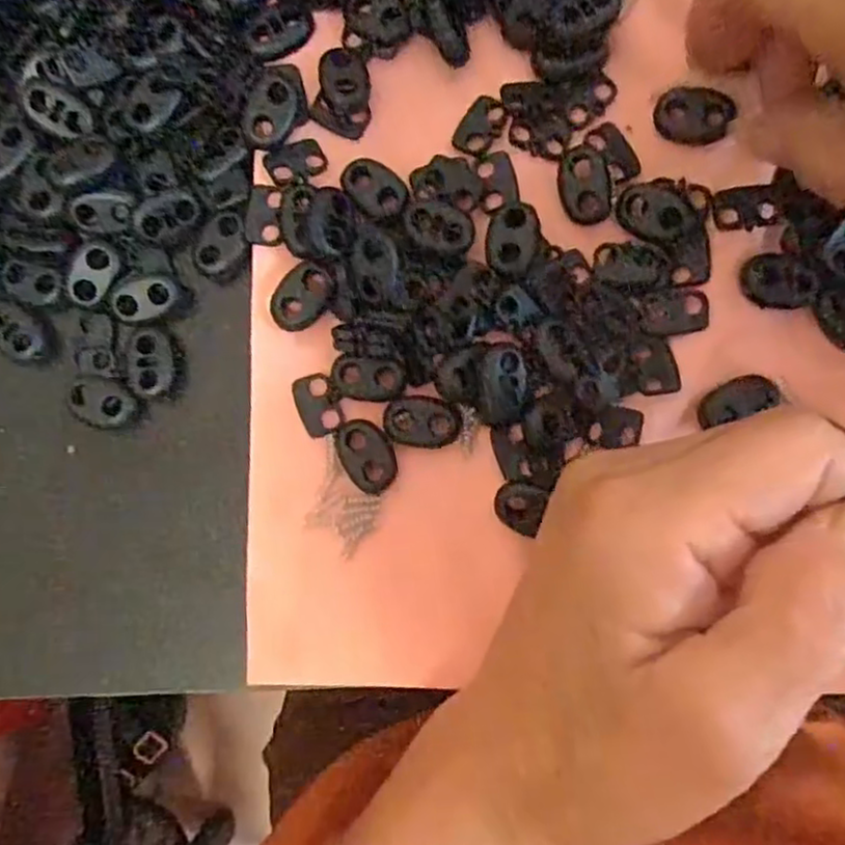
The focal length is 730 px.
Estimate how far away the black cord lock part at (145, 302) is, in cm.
21.7
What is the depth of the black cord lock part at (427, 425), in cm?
21.0
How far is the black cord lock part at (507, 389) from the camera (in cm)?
20.3
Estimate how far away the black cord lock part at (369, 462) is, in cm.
21.1
